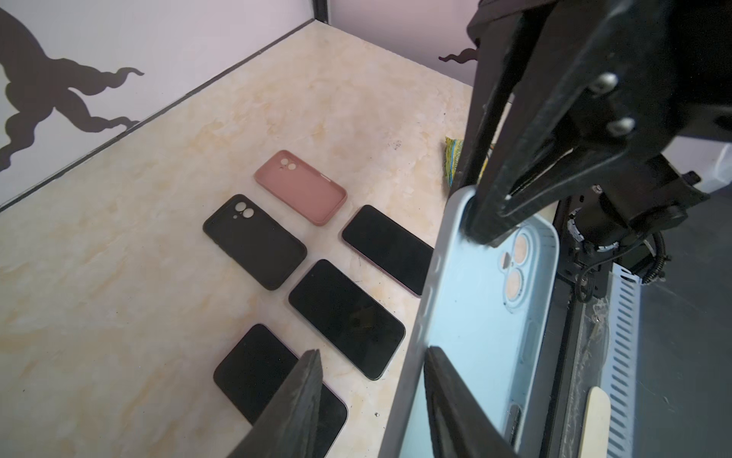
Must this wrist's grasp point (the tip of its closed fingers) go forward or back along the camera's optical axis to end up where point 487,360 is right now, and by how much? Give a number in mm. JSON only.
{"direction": "forward", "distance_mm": 29}

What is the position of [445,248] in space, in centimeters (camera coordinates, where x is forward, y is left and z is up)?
(10.2, -3.0, -1.1)

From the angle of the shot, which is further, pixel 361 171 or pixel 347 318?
pixel 361 171

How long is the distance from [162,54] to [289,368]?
0.585 metres

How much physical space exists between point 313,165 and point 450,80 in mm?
385

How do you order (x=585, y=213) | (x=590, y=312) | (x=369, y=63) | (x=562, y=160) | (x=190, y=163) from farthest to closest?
(x=369, y=63)
(x=190, y=163)
(x=585, y=213)
(x=590, y=312)
(x=562, y=160)

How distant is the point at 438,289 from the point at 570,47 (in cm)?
8.4

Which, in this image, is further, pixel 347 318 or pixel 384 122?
pixel 384 122

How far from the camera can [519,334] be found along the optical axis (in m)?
0.134

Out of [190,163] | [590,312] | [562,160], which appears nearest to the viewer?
[562,160]

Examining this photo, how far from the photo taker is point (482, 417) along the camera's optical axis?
63 mm

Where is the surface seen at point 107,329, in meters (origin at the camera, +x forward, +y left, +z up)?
(0.307, 0.315, -0.125)

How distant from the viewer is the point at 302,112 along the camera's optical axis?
515 millimetres

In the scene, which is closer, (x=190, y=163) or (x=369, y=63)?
(x=190, y=163)

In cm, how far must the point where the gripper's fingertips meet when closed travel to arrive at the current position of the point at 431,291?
3.6

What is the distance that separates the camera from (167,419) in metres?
0.269

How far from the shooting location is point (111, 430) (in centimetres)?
26.3

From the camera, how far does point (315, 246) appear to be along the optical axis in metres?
0.375

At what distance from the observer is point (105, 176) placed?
0.413 metres

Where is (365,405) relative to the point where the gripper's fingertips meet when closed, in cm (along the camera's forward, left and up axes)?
(19.2, 0.4, -14.4)

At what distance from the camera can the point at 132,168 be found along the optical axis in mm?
424

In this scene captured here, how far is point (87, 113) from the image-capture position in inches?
17.23

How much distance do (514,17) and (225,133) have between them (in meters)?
0.503

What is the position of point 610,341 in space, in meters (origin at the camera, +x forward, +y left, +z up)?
(0.328, -0.309, -0.148)

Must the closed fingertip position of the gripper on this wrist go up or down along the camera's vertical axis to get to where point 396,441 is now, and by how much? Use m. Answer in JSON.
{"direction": "down", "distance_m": 0.025}

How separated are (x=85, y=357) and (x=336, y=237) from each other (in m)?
0.314

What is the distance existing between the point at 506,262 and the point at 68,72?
2.147ft
